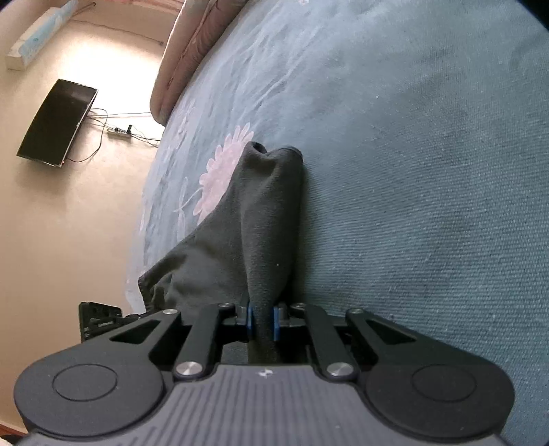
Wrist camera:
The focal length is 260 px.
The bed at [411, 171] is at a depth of 3.8 inches.
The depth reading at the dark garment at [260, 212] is 5.4 inches.
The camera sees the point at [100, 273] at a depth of 59.0 inches.
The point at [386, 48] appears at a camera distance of 4.5 inches.
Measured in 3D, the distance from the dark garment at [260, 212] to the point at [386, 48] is 5.2 inches.
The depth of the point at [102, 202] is 61.1 inches.
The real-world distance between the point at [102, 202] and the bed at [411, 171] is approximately 75.8 inches.
